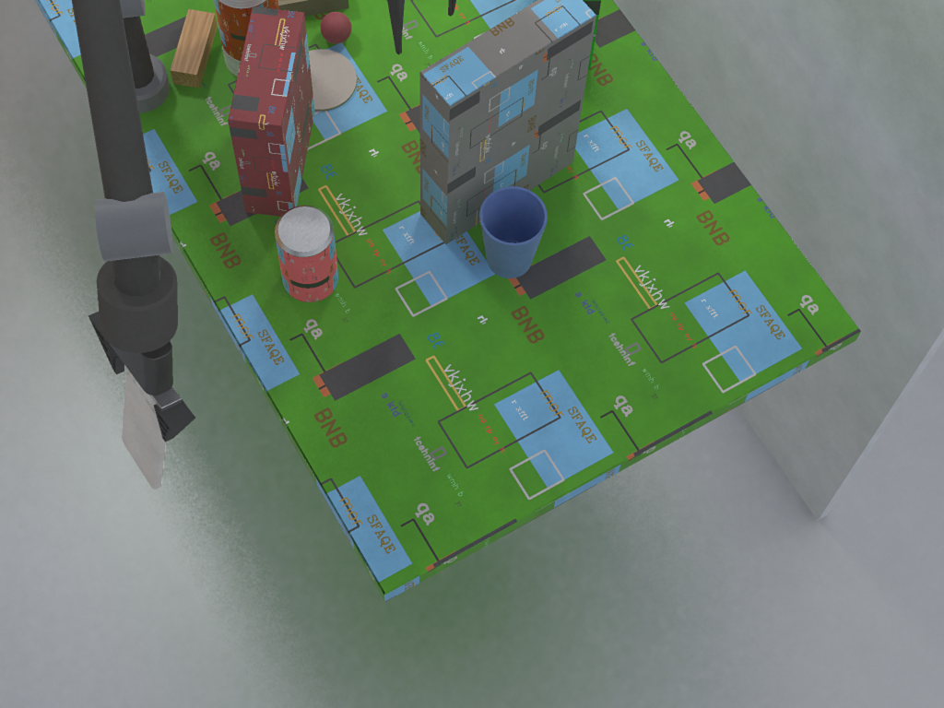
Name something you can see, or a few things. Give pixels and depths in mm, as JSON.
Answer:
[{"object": "coaster", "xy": [331, 78], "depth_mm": 2099}]

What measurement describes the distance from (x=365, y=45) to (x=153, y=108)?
0.28m

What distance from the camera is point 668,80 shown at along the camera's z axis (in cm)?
211.6

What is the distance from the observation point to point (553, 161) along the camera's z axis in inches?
79.56

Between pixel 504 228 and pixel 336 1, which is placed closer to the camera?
pixel 504 228

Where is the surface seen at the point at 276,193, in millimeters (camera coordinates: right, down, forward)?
(-230, -189, 1968)

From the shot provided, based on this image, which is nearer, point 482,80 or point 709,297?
point 482,80

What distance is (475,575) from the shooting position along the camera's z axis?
2772 millimetres

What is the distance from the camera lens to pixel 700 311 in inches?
77.99

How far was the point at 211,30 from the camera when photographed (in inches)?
82.82

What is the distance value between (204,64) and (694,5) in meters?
0.71

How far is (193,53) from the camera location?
2079 mm

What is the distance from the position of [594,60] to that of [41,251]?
1289mm

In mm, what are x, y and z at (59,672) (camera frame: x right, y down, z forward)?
(-662, 511, 2685)

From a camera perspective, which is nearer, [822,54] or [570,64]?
[570,64]

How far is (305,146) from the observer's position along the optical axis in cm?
203.7

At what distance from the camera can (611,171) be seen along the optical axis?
2.06 meters

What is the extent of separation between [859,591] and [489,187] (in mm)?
1186
